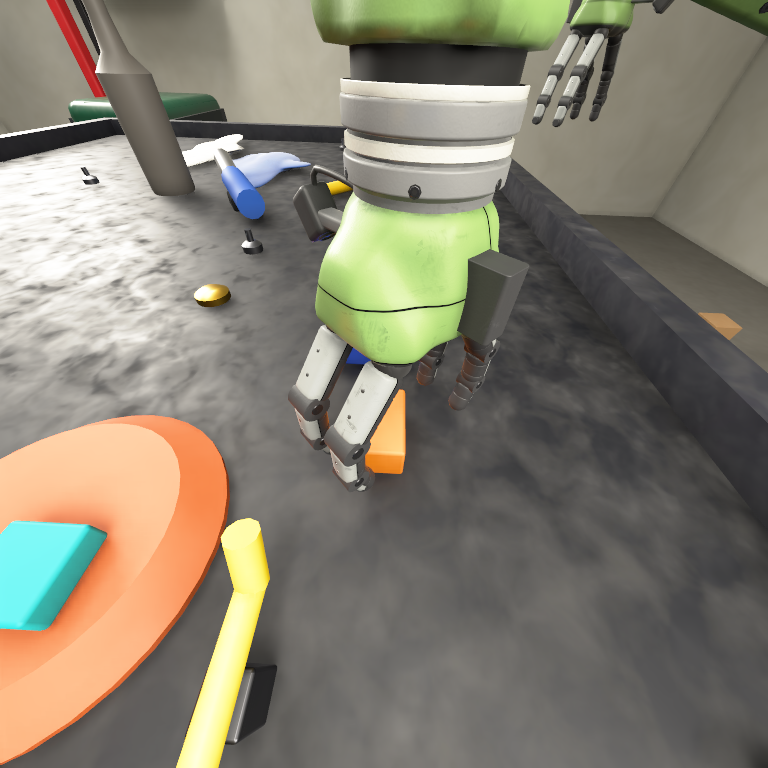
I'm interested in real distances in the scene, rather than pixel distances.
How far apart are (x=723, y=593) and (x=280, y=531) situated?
0.317 m

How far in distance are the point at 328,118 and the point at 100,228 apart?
3.180 meters

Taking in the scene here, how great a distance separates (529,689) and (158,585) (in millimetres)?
232

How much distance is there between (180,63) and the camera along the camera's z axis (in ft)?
8.582

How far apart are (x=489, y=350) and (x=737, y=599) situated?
0.243m

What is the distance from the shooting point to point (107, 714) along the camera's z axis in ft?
0.520

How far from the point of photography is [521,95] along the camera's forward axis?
82 mm

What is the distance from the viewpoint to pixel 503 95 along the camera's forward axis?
0.077 metres

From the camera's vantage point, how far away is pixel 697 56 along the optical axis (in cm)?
244.4

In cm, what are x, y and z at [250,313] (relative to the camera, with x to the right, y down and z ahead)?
(-19.0, -10.0, 41.5)

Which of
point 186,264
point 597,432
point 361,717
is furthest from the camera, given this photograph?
point 186,264

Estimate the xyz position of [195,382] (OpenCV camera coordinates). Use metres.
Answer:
(-0.209, -0.002, 0.323)

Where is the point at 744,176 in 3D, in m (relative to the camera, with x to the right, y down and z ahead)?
(3.041, -1.751, 2.456)

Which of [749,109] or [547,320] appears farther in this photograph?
[749,109]

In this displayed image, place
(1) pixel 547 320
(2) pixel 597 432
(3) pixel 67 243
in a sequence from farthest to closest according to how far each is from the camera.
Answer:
1. (3) pixel 67 243
2. (1) pixel 547 320
3. (2) pixel 597 432

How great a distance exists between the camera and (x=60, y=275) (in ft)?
1.557

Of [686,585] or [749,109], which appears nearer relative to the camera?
[686,585]

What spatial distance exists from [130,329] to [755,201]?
415.3 cm

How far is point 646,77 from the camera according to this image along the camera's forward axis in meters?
2.545

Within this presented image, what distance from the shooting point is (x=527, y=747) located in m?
0.154

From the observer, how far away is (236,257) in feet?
1.747

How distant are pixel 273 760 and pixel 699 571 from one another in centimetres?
29.7

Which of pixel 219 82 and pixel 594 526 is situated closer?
pixel 594 526
